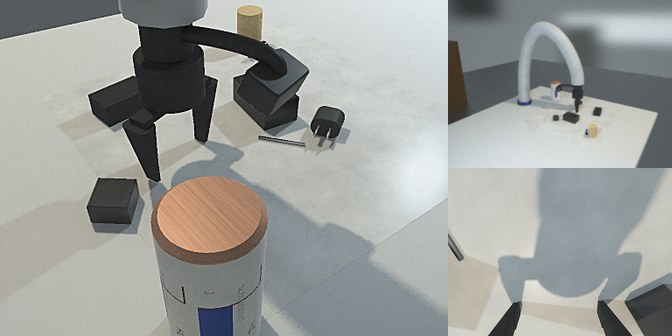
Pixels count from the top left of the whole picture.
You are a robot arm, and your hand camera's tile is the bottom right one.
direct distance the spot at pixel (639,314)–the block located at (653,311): 1.0 centimeters
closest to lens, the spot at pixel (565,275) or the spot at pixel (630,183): the spot at pixel (630,183)
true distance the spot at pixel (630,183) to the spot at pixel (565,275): 8.5 centimeters
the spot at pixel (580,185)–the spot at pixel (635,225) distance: 5.2 centimeters
